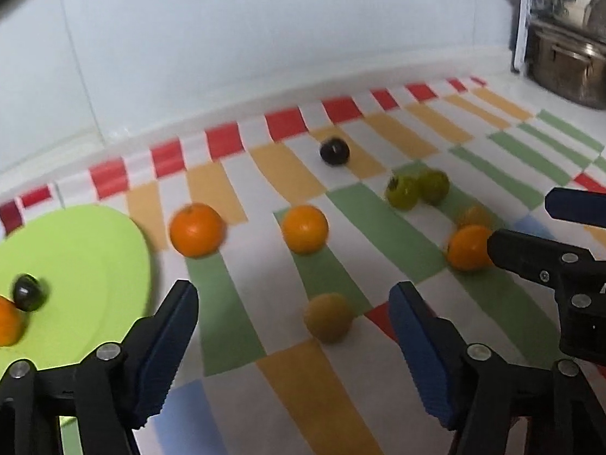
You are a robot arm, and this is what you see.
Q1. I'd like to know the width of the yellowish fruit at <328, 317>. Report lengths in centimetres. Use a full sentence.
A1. Width-wise, the yellowish fruit at <328, 317> comes in at 2.6 centimetres.

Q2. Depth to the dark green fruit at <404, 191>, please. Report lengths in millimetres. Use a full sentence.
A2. The distance from the camera to the dark green fruit at <404, 191> is 247 millimetres.

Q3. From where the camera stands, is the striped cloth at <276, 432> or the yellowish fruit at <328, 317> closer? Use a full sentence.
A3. For the striped cloth at <276, 432> versus the yellowish fruit at <328, 317>, closer to the camera is the striped cloth.

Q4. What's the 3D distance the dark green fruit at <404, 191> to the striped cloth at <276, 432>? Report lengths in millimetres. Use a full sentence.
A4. The dark green fruit at <404, 191> and the striped cloth at <276, 432> sit about 189 millimetres from each other.

